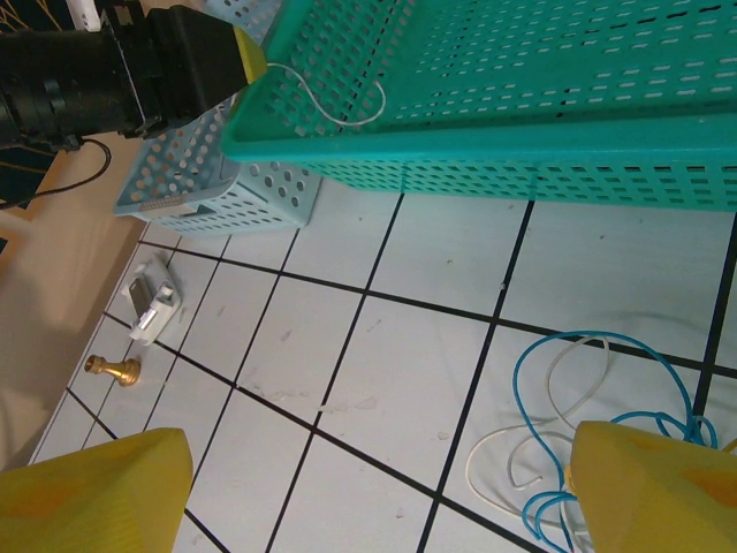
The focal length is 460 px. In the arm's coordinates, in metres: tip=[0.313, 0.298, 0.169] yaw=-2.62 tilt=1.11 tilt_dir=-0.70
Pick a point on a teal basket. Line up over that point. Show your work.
Teal basket: at (334, 104)
Spot straight below the gripper: (577, 501)
Error right in the picture ≈ -0.102 m
Error up in the picture ≈ 0.286 m
Picture right, in the arm's axes = (cos(yaw), sin(yaw)) = (cos(-2.62), sin(-2.62)) = (-0.867, -0.498)
Picture up, in the arm's axes = (-sin(yaw), cos(yaw)) = (0.498, -0.867)
Move = error right × picture right + error up × picture up = -0.102 × (-0.867, -0.498) + 0.286 × (0.498, -0.867) = (0.231, -0.197) m
Goal = tip + move = (0.313, 0.298) + (0.231, -0.197) = (0.544, 0.101) m
Length of the move = √(0.231² + (-0.197)²) = 0.304 m
Lined up before the move (within 0.02 m)? 0.304 ≥ 0.02, so no
